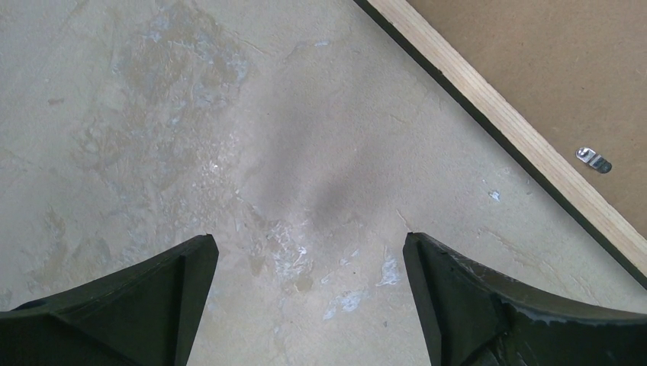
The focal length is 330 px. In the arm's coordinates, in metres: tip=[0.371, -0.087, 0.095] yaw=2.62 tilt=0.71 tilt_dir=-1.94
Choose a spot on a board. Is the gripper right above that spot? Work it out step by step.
Board: pixel (553, 165)
Going straight down, the gripper lands at: (331, 207)
Error right in the image ~ 0.133 m
Error up in the image ~ 0.031 m
Image right, in the arm's axes = (cos(yaw), sin(yaw)) = (cos(2.62), sin(2.62)) = (-0.867, 0.498)
Image up, in the arm's axes = (-sin(yaw), cos(yaw)) = (-0.498, -0.867)
Move = error right * image right + error up * image up = 0.133 * (-0.867, 0.498) + 0.031 * (-0.498, -0.867) = (-0.131, 0.039) m
Goal = tip + move = (0.371, -0.087) + (-0.131, 0.039) = (0.240, -0.048) m
Distance to move = sqrt((-0.131)**2 + 0.039**2) = 0.137 m
Lined up (within 0.02 m)? 0.137 >= 0.02, so no
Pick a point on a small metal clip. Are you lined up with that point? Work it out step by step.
Small metal clip: pixel (587, 155)
Going straight down, the gripper lands at: (331, 207)
Error right in the image ~ 0.159 m
Error up in the image ~ 0.037 m
Image right, in the arm's axes = (cos(yaw), sin(yaw)) = (cos(2.62), sin(2.62)) = (-0.867, 0.498)
Image up, in the arm's axes = (-sin(yaw), cos(yaw)) = (-0.498, -0.867)
Move = error right * image right + error up * image up = 0.159 * (-0.867, 0.498) + 0.037 * (-0.498, -0.867) = (-0.156, 0.047) m
Goal = tip + move = (0.371, -0.087) + (-0.156, 0.047) = (0.215, -0.040) m
Distance to move = sqrt((-0.156)**2 + 0.047**2) = 0.163 m
Lined up (within 0.02 m)? 0.163 >= 0.02, so no
